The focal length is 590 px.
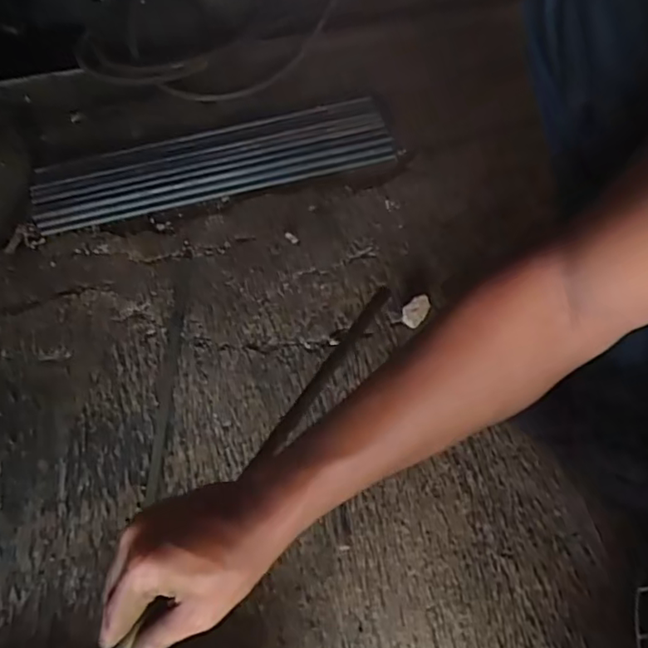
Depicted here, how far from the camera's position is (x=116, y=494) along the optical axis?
0.615 m

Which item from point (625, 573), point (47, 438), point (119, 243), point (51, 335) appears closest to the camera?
point (625, 573)

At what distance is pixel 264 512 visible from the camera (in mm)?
358

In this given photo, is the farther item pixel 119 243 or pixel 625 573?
pixel 119 243

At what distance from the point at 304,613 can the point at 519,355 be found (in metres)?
0.341

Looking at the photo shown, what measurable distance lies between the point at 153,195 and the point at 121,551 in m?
0.597

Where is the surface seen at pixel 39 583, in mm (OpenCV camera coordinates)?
(-276, 251, 574)

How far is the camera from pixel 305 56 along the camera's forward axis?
1084mm

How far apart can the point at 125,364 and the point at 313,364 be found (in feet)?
0.724

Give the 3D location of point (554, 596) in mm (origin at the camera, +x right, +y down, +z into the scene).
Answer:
(215, 255, 553)

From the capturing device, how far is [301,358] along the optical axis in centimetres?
68.7

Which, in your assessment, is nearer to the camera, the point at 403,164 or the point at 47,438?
the point at 47,438

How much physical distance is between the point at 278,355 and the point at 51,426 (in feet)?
0.863

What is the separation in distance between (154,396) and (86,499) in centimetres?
12.7

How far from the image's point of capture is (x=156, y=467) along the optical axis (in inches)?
24.81

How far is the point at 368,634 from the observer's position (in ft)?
1.770

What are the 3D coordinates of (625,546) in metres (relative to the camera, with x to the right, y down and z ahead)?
(0.290, 0.213, 0.569)

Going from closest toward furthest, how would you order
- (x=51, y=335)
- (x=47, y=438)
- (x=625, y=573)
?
(x=625, y=573), (x=47, y=438), (x=51, y=335)

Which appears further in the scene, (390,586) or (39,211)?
(39,211)

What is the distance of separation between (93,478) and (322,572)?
260 millimetres

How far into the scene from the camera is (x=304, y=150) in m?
0.864

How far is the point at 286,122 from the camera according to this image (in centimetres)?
88.4

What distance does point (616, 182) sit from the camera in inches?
12.52
